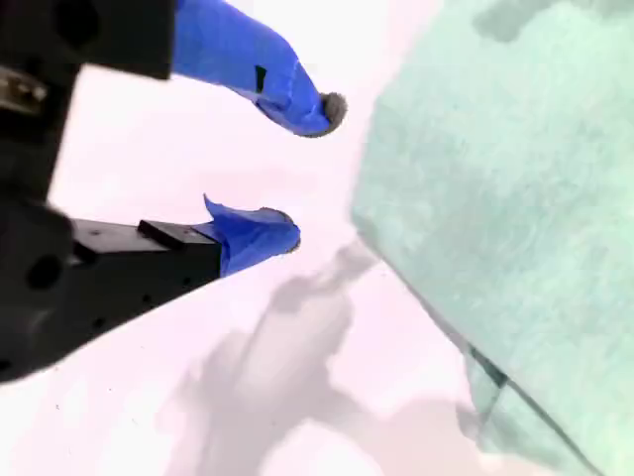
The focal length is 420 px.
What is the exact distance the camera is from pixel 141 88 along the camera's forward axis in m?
0.337

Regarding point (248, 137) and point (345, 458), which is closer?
point (345, 458)

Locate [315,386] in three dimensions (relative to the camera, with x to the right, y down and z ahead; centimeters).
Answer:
(-1.1, 7.9, 19.6)

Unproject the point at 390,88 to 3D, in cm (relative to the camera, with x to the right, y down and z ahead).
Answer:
(2.6, -7.9, 22.0)

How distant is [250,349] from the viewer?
8.65 inches

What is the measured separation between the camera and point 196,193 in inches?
10.76

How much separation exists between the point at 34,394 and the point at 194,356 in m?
0.148

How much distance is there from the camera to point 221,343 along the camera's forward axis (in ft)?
0.754

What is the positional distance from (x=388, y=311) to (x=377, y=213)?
5.1 cm

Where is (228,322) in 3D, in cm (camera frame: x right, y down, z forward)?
(-6.0, 5.6, 23.1)

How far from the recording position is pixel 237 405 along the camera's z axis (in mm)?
214

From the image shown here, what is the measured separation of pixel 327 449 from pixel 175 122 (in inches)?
9.75

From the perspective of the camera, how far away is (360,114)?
0.740ft

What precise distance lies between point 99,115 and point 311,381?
0.992 ft

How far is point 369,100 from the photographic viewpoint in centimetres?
22.5

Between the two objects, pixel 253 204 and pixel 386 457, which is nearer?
pixel 386 457

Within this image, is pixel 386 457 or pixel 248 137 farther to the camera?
pixel 248 137

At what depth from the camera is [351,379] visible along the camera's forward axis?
188 mm

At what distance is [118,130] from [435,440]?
1.054ft

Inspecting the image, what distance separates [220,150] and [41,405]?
221 millimetres

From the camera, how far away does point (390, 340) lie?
18.4cm
